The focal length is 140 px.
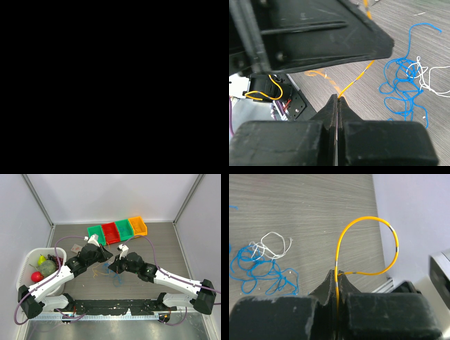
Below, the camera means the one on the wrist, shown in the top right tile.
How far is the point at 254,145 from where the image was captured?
31mm

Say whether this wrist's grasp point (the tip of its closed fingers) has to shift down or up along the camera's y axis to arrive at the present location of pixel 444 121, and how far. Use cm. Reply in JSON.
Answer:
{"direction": "down", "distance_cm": 5.5}

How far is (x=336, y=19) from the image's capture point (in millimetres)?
80

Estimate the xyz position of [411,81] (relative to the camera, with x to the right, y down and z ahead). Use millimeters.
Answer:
(157, -3, 297)

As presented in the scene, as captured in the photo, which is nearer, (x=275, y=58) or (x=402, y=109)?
(x=275, y=58)

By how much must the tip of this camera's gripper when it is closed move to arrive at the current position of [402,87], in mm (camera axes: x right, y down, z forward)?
(144, -7, 156)

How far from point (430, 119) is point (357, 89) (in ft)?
0.565

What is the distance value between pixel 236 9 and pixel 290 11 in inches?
1.02

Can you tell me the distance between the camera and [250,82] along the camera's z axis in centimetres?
34.9

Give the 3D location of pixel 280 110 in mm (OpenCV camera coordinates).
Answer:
(-221, 100, 495)

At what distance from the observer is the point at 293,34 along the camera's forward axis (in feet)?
0.268

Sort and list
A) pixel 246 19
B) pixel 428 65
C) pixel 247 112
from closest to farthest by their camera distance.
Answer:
pixel 246 19, pixel 428 65, pixel 247 112

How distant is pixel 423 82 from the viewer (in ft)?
0.941

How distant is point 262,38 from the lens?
0.231ft

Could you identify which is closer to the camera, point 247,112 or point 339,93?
point 339,93

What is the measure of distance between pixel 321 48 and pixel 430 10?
34.6 centimetres

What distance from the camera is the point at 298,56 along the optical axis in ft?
0.289

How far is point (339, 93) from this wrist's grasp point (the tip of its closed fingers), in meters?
0.234

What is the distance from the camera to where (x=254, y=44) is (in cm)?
7.1

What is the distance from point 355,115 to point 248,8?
8.4cm

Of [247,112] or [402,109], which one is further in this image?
[247,112]

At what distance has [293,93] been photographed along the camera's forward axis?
46.5 centimetres

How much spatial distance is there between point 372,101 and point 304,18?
0.286 metres

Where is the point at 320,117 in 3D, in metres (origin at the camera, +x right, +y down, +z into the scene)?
(-0.012, 0.022, 0.086)

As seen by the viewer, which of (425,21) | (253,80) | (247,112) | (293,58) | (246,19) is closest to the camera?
(246,19)

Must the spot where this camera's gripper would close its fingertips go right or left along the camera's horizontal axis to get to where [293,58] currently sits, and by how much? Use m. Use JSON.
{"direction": "left", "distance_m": 0.027}
